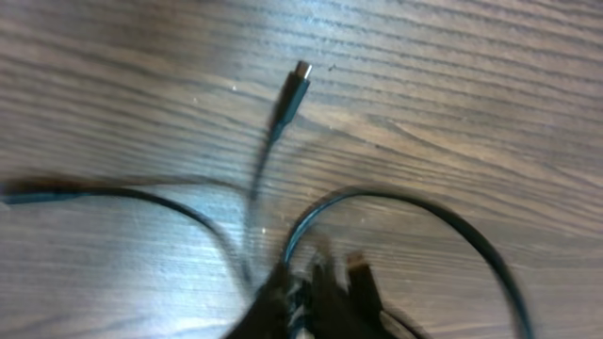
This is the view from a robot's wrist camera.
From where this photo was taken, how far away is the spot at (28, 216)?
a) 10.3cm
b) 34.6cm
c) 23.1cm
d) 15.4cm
d) 15.4cm

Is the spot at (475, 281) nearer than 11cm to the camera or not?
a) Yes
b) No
b) No

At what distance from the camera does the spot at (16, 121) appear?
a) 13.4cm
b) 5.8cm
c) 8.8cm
a) 13.4cm

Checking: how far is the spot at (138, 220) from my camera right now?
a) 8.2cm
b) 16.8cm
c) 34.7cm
b) 16.8cm

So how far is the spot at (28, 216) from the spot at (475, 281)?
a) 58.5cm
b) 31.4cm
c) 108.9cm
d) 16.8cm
b) 31.4cm

